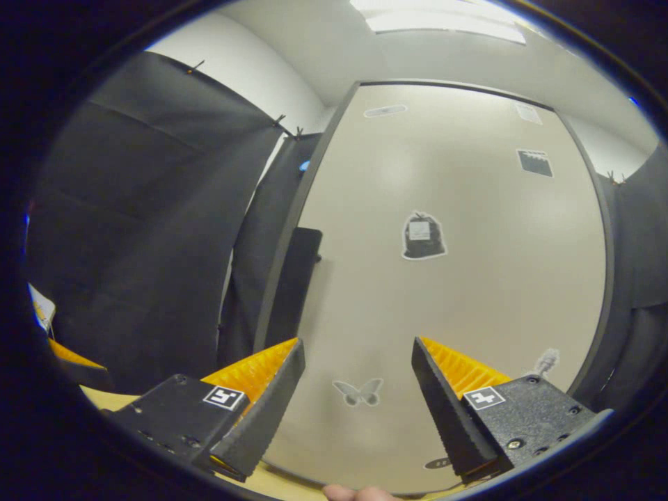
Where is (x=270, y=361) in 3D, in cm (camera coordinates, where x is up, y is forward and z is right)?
(-7.3, 11.3, -3.9)

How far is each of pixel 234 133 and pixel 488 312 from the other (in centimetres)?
100.2

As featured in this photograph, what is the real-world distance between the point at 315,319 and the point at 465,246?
150 mm

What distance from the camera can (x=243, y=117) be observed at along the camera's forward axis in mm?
741

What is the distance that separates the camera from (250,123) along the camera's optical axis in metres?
0.78

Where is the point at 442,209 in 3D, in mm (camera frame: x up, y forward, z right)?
(43, 181, 97)

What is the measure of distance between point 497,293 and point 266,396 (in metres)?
0.18

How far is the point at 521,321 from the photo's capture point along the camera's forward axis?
126mm

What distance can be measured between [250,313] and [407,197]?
776 millimetres

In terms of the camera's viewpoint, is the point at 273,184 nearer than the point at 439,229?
No

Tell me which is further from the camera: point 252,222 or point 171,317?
point 252,222

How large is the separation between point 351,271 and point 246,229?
0.79 metres

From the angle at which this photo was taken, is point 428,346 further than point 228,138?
No

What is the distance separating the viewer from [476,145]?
186 mm

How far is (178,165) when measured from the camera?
564 millimetres

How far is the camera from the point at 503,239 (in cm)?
15.3

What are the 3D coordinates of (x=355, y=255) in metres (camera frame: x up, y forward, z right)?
(-0.005, 0.197, 0.019)

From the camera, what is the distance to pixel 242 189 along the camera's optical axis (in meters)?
0.82

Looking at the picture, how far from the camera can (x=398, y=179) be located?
206 mm

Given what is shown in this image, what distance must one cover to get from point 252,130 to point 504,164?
97.4cm

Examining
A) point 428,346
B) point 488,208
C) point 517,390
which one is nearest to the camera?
point 517,390

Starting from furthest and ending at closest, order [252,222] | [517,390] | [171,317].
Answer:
1. [252,222]
2. [171,317]
3. [517,390]

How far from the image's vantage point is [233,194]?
2.570ft
